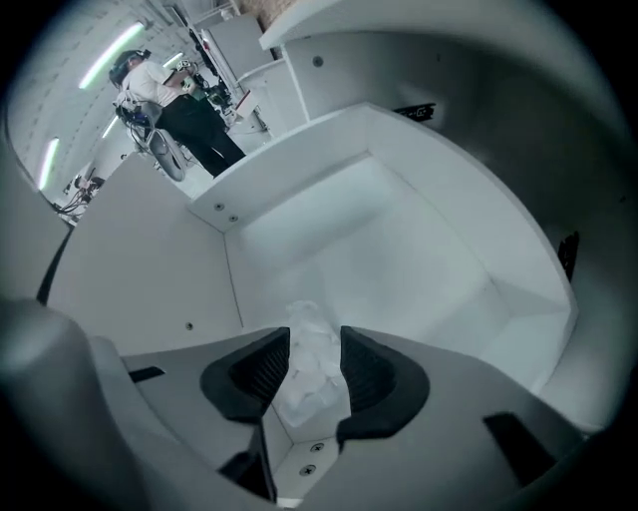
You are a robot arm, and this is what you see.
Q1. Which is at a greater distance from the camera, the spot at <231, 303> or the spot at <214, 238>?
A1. The spot at <214, 238>

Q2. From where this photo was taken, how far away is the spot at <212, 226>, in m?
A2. Roughly 0.573 metres

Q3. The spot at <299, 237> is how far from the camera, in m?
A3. Roughly 0.519 metres

